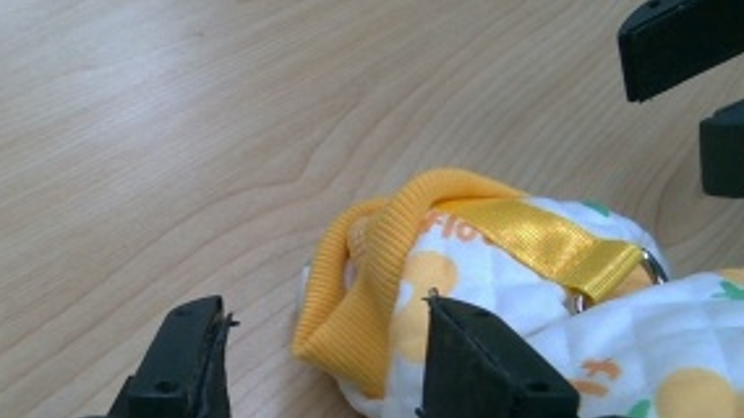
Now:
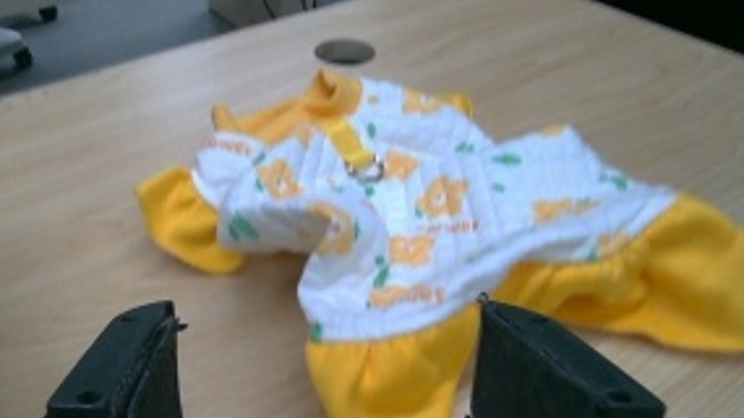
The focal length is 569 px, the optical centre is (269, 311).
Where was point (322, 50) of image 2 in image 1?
out of view
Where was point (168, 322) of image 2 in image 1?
on the gripper
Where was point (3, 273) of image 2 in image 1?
out of view
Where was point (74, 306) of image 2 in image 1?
out of view
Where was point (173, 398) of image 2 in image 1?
on the gripper
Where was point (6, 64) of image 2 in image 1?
out of view
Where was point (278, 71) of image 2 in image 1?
out of view
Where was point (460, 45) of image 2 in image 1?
out of view
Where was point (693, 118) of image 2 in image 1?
out of view
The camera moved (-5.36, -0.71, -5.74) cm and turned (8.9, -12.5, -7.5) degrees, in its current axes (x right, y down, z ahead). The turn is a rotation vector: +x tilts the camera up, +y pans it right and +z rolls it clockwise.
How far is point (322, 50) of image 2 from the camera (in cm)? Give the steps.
In image 1: out of view, so can't triangulate
Depth by eye ≈ 45.7 cm
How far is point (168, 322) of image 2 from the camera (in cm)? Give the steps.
In image 1: it moves with the camera, so can't triangulate
Depth by eye ≈ 9.4 cm
